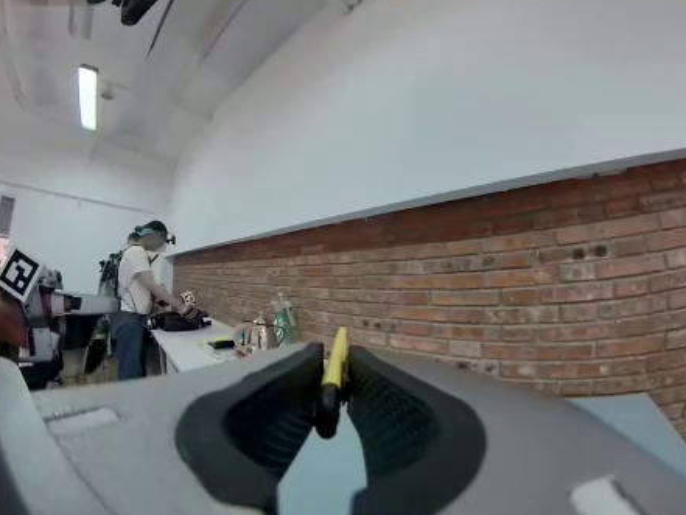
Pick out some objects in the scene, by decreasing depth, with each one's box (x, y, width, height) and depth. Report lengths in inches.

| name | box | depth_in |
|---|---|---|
| black bag | [146, 308, 66, 23] | 60.1 |
| clear plastic bottle | [272, 293, 24, 51] | 46.9 |

